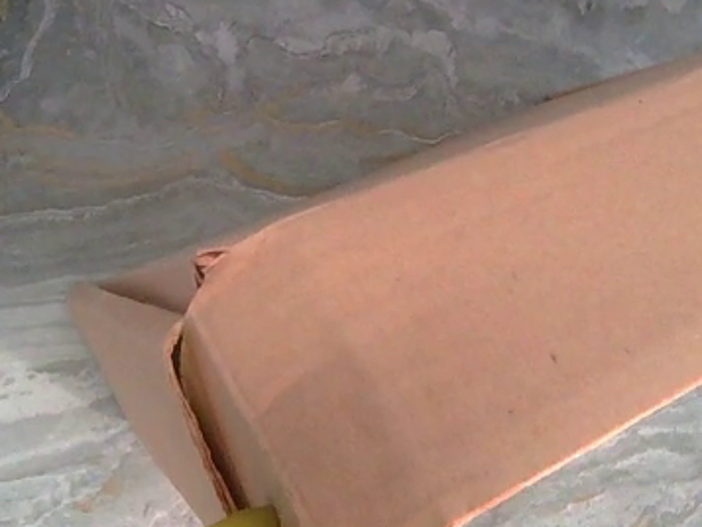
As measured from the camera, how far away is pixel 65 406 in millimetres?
179

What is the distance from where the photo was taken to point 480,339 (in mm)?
90

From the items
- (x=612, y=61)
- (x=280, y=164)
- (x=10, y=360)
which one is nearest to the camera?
(x=10, y=360)

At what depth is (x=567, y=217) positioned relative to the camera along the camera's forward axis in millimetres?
102

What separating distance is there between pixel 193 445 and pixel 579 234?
0.188 feet

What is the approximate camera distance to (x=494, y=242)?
0.097m

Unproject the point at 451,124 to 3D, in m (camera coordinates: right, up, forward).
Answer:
(0.028, 0.039, 0.223)

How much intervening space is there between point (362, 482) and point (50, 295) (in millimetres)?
122

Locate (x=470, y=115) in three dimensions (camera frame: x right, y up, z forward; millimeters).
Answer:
(34, 42, 226)

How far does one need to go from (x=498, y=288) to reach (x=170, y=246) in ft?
0.370

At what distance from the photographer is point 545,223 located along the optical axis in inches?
3.95

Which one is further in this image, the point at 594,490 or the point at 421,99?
the point at 594,490

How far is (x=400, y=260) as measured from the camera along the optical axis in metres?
0.094

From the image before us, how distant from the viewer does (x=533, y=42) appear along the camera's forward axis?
0.234 m

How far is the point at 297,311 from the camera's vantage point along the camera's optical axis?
88 millimetres

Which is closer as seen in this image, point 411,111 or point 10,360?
point 10,360

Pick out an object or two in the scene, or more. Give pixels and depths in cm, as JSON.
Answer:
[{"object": "paper box", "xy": [557, 305], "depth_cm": 9.5}]
